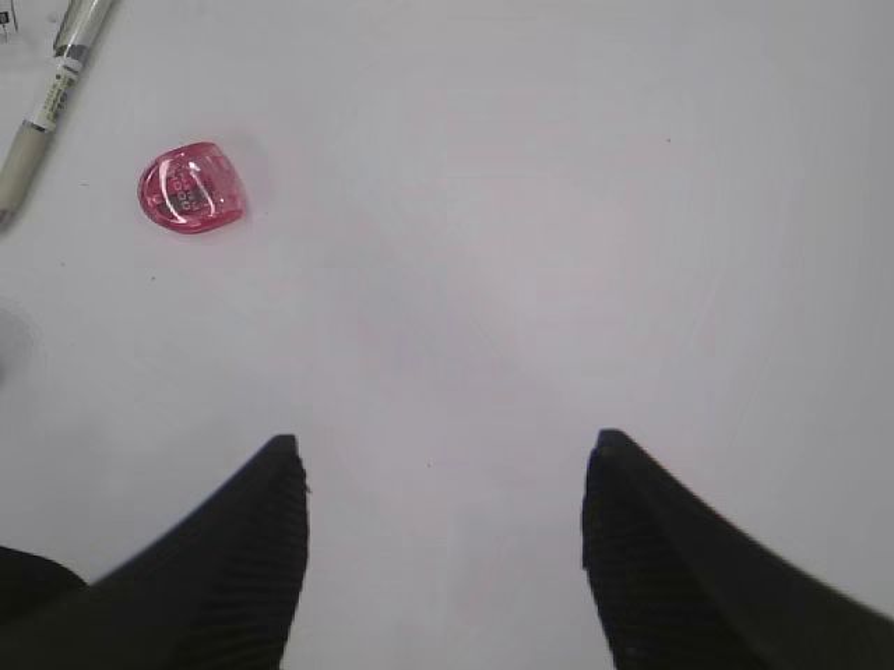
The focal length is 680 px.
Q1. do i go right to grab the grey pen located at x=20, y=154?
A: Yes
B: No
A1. B

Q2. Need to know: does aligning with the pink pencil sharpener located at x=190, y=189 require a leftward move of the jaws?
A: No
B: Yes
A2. B

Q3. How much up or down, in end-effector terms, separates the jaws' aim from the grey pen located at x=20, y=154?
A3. up 1.0 centimetres

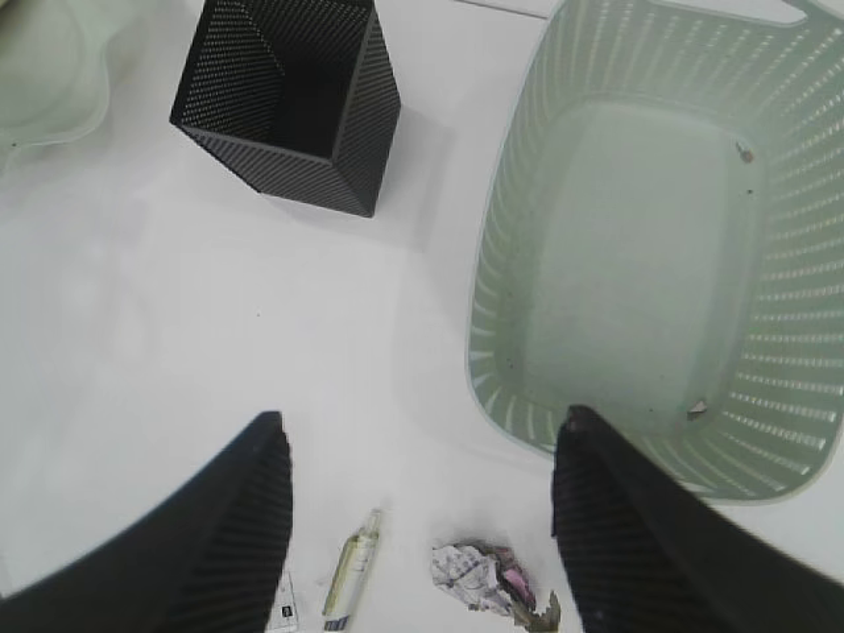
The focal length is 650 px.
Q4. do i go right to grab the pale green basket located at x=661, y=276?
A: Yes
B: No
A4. A

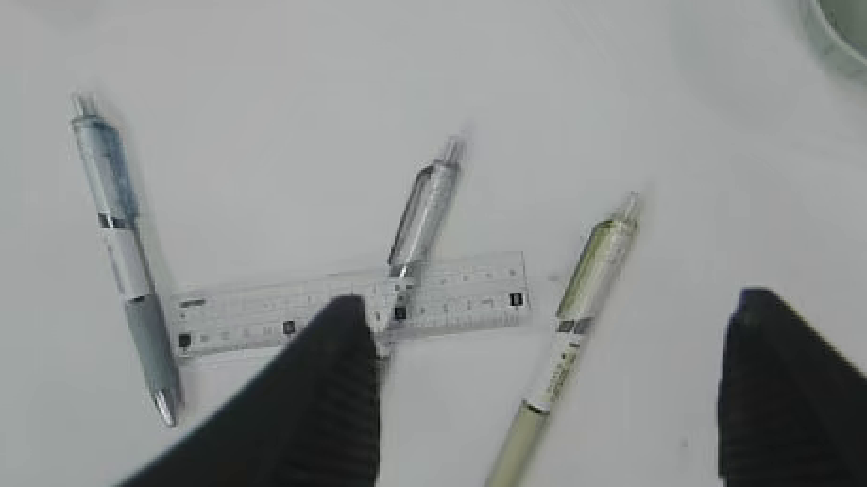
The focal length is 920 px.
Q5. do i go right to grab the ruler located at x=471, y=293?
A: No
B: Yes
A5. A

